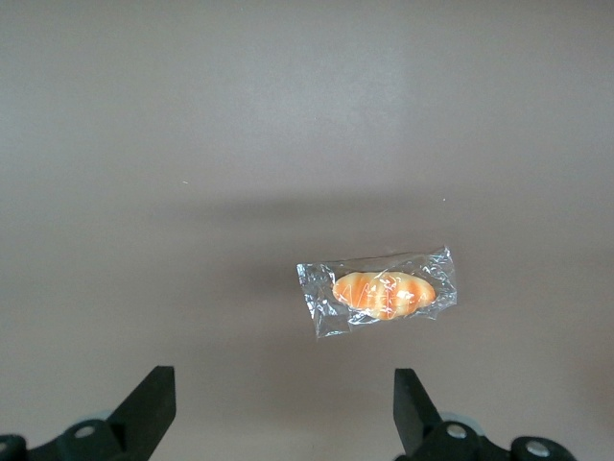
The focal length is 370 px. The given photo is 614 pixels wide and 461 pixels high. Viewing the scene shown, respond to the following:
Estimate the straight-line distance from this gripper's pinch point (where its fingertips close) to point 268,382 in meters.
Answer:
0.408

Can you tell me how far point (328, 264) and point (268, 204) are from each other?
11.2 cm

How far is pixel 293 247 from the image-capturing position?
49.0 cm

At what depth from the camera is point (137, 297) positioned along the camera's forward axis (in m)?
0.507

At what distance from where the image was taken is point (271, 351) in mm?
525

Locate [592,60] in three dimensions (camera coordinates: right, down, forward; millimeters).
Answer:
(331, -206, 435)

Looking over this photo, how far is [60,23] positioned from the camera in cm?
42.9

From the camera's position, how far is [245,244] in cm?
49.0

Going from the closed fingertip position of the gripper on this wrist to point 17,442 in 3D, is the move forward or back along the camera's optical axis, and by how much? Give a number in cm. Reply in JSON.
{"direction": "back", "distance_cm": 6.9}

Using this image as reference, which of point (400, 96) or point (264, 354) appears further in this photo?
point (264, 354)

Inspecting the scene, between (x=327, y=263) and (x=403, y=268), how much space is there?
99mm

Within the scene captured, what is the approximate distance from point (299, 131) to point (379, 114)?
0.099 meters

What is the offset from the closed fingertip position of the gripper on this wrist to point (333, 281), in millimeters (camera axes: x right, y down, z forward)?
(43, 8, 324)

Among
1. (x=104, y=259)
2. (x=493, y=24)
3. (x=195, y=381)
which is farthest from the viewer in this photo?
(x=195, y=381)

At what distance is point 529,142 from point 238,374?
0.494 meters

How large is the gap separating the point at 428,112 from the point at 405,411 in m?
0.398

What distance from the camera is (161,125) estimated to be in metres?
0.456

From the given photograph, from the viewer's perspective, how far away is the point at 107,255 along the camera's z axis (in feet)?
1.621

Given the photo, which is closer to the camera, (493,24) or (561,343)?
(493,24)

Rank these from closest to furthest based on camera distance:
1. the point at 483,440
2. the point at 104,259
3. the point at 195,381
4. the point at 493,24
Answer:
1. the point at 483,440
2. the point at 493,24
3. the point at 104,259
4. the point at 195,381

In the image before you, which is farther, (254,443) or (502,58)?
(254,443)

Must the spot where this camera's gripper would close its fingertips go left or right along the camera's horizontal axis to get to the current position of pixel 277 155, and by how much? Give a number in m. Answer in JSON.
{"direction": "left", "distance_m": 0.028}

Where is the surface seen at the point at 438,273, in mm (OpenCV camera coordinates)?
(170, 49, 489)

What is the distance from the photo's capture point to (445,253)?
1.602 feet

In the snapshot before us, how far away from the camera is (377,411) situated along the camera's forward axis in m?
0.548

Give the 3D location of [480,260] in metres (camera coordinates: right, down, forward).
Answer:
(0.227, 0.033, 0.494)

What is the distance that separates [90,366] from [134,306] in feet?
0.391
